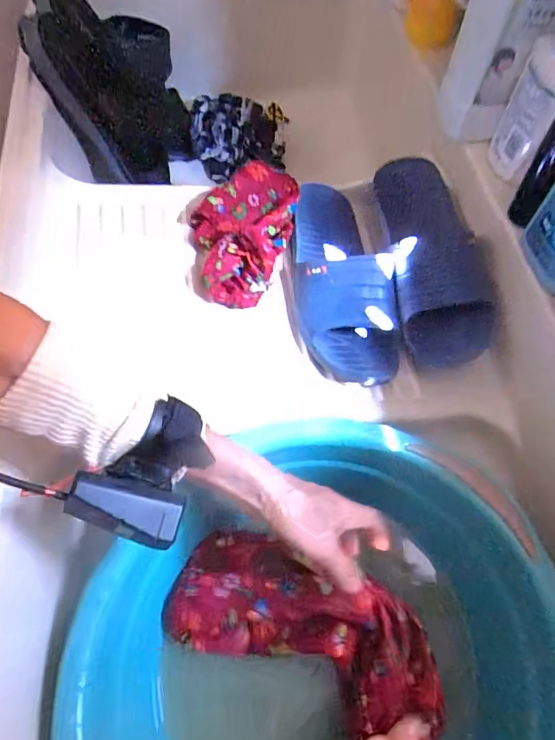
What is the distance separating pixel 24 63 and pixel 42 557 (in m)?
0.54

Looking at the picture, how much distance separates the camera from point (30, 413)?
0.26 meters

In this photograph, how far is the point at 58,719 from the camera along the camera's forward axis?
31.1cm

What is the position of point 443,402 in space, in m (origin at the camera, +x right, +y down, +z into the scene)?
(0.175, 0.034, 0.470)

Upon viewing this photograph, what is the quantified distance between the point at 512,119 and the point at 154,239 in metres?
0.40

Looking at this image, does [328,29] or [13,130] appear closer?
[13,130]

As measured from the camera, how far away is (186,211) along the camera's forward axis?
1.646 ft

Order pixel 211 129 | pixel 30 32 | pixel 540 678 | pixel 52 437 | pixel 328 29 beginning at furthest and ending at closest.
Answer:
pixel 328 29, pixel 211 129, pixel 30 32, pixel 540 678, pixel 52 437

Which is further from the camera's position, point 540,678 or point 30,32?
point 30,32

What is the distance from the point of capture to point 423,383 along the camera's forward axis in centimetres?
46.9

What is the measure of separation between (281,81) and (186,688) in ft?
3.47

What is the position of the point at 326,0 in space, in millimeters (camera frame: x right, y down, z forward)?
(82, -616, 745)

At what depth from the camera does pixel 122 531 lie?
27.8cm

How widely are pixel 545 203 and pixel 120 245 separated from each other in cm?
43.1

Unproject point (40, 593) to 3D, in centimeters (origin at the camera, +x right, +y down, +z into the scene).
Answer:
(-18.8, 17.7, 35.5)

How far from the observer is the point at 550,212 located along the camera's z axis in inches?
15.22

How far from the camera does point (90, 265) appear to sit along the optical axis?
0.52 m

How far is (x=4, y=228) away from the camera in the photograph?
1.528 feet

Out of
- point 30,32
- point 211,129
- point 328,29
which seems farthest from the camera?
point 328,29

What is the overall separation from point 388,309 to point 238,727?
44.9 cm

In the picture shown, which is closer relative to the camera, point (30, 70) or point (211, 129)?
point (30, 70)

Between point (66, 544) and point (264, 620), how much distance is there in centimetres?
18.6

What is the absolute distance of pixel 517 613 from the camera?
405 millimetres
